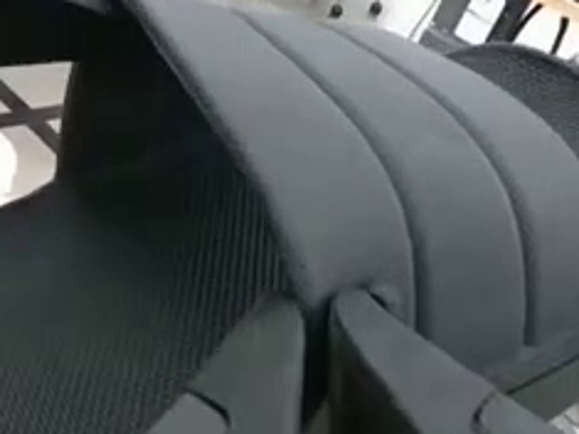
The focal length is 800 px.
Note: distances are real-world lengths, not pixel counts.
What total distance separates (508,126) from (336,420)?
0.07m

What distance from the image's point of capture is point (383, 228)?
0.11 meters

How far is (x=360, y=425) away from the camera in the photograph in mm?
84

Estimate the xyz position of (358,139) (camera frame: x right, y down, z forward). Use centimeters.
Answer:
(1.0, -1.2, 12.2)

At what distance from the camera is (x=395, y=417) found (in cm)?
7.2

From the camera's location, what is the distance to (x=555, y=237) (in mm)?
135

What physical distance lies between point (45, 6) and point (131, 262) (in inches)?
2.34

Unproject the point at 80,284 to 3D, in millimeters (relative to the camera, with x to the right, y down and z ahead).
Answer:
(-46, 15, 170)

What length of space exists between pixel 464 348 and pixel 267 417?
5.9 centimetres

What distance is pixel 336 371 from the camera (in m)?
0.09

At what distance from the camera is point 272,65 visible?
0.424 feet

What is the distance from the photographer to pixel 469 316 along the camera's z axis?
0.400ft

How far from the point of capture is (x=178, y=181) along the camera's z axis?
6.60 inches

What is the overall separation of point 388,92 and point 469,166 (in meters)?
0.02

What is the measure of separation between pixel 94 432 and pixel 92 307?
28 mm

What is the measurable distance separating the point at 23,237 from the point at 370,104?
3.65 inches

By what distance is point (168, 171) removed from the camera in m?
0.17

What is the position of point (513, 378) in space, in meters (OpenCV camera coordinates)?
(0.035, 0.026, 0.130)
